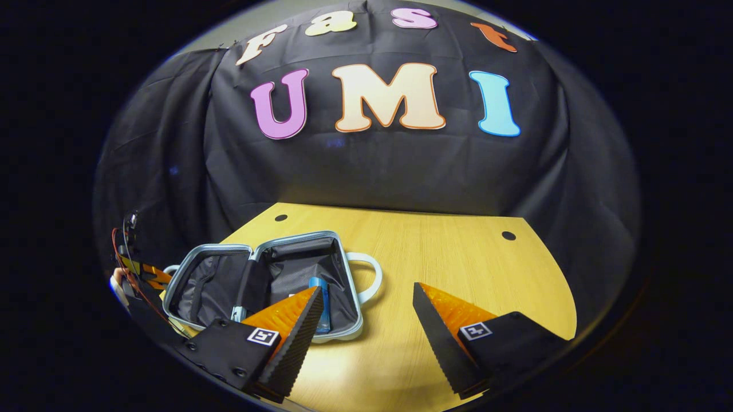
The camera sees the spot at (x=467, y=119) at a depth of 47.5 centimeters.
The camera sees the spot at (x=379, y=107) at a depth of 53.0 centimeters.
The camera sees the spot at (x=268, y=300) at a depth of 31.3 centimeters.
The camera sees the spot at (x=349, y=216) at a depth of 68.7 centimeters.
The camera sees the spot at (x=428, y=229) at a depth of 56.8 centimeters.
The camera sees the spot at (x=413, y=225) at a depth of 59.9 centimeters.
